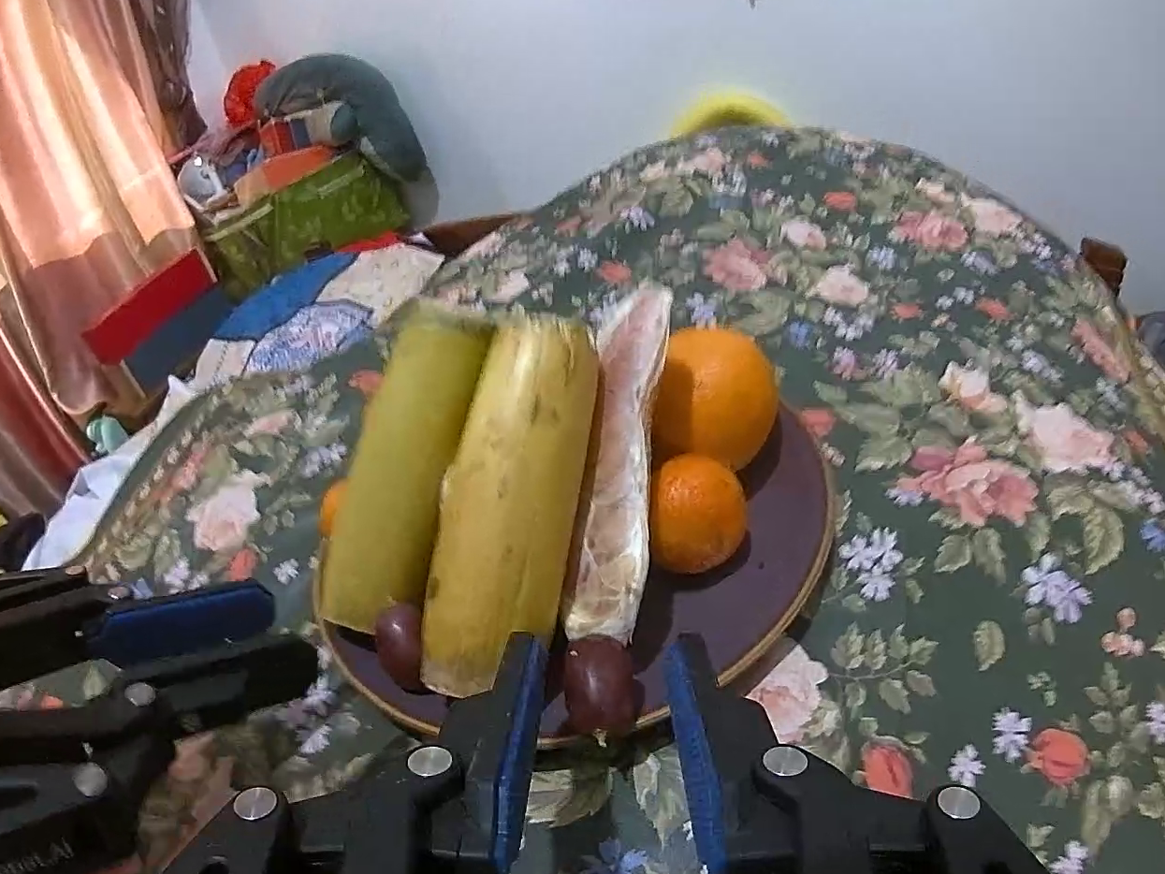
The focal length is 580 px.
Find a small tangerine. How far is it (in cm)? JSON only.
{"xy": [696, 513], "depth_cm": 17.2}
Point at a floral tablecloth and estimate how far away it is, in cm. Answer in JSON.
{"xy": [991, 452], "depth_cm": 21.0}
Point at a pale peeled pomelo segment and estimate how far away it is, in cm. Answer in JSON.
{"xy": [622, 465], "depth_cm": 16.3}
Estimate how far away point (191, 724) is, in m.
0.096
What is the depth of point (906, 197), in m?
0.383
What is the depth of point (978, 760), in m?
0.130
